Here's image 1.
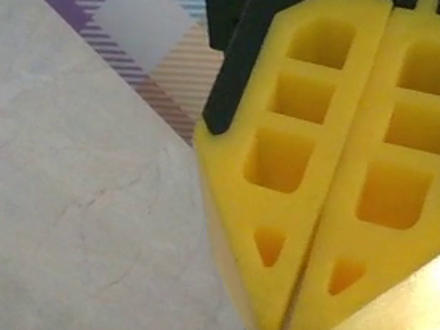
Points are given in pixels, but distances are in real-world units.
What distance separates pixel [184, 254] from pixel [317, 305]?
About 47.3 cm
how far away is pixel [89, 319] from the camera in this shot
About 44.1 cm
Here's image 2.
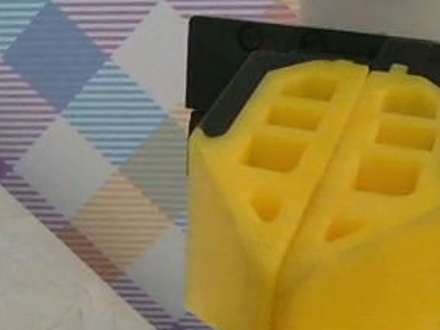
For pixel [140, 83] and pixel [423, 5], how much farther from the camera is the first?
About 56.8 cm
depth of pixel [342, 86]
About 11.9 cm
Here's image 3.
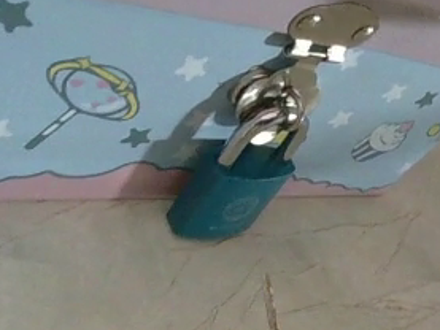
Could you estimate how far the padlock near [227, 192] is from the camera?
About 14.7 cm
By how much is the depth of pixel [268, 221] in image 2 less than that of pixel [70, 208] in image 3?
5.6 cm
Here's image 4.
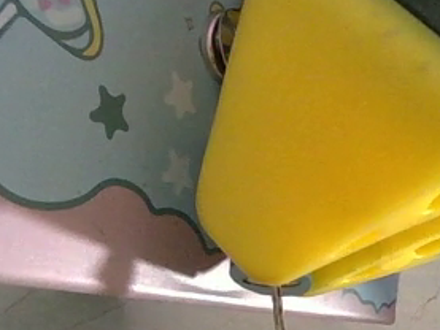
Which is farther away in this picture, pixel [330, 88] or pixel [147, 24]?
Pixel [147, 24]
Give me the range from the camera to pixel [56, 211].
About 9.1 cm
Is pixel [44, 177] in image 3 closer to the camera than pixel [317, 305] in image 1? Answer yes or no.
No
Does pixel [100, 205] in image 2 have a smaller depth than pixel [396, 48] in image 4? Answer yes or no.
No
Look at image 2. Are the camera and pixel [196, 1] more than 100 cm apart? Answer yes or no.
No
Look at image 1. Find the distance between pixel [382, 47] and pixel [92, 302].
About 38.5 cm
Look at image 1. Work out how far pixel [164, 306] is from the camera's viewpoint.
About 49.8 cm
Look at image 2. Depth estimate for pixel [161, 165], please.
About 72.5 cm
